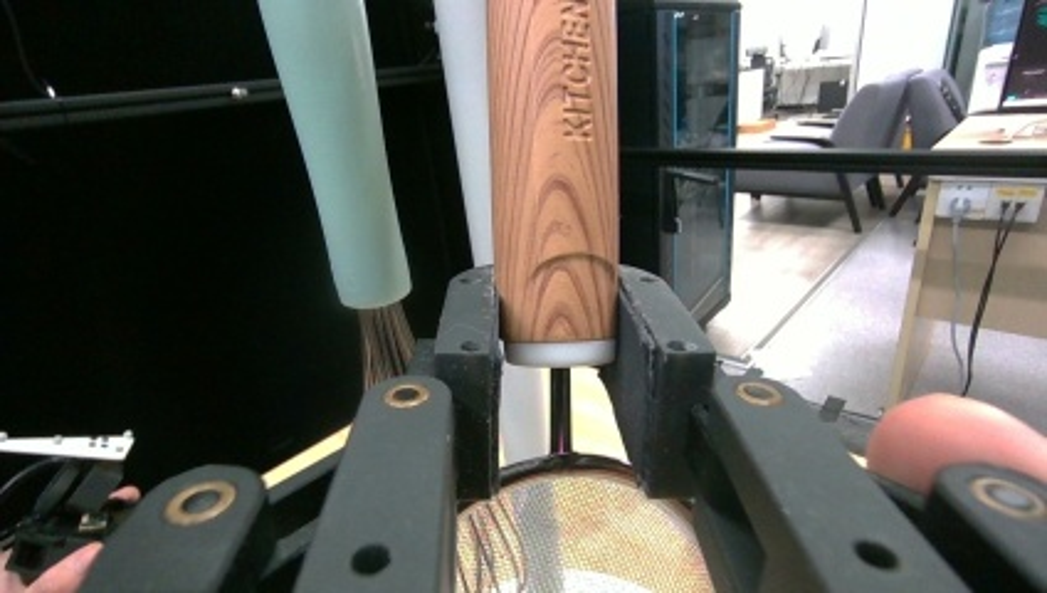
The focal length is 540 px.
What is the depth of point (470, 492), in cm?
8.1
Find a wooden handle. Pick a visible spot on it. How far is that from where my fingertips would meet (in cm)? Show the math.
Where the fingertips would meet: pixel (564, 327), depth ≈ 11.2 cm
Wooden handle: pixel (554, 159), depth ≈ 9.4 cm
Forward = object depth − fingertip depth = 9.4 − 11.2 = -1.8 cm
Right of the fingertips ≈ -0.3 cm
Down from the fingertips ≈ -3.0 cm
Distance = √(forward² + right² + down²) = √((-1.8)² + (-0.3)² + (-3.0)²) = 3.5 cm
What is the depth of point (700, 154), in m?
1.125
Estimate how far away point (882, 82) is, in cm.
256.5
